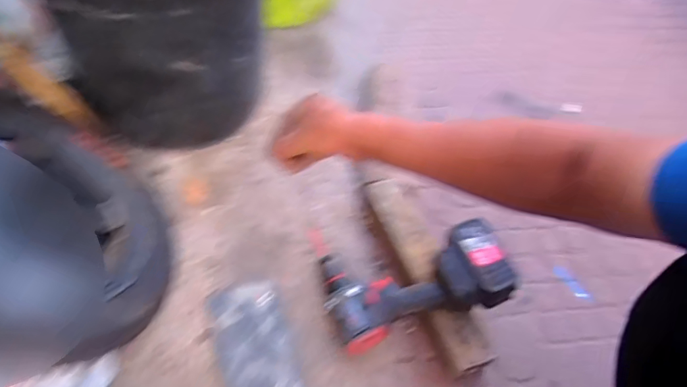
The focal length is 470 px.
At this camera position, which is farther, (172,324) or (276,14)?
(276,14)

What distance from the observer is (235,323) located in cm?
47.9

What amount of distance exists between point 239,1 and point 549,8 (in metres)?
1.00

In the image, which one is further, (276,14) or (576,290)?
(276,14)

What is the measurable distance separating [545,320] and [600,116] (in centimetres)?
53.6

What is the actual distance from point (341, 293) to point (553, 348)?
0.34 m

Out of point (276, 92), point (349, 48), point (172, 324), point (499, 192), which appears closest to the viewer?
point (499, 192)

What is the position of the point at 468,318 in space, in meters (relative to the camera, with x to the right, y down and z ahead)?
(0.177, 0.176, 0.668)

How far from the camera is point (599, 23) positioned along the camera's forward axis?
4.263ft

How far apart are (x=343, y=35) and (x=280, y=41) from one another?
16.4cm

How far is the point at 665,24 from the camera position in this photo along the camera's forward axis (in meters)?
1.33

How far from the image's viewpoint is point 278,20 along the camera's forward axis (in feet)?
3.14

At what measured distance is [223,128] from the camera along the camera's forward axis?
79.0 centimetres

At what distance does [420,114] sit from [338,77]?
188 millimetres

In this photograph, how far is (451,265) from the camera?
2.092 feet

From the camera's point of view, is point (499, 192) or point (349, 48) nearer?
point (499, 192)

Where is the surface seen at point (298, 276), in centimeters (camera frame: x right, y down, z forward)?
(-6.6, 12.1, 69.5)

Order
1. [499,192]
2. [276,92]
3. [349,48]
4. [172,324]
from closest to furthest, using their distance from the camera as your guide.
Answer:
[499,192]
[172,324]
[276,92]
[349,48]

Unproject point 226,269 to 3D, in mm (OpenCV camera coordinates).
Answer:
(-171, 110, 686)

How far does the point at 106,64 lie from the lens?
0.62m

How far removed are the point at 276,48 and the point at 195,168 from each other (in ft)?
1.03

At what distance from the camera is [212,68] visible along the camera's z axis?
0.67m

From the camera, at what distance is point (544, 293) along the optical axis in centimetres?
76.2
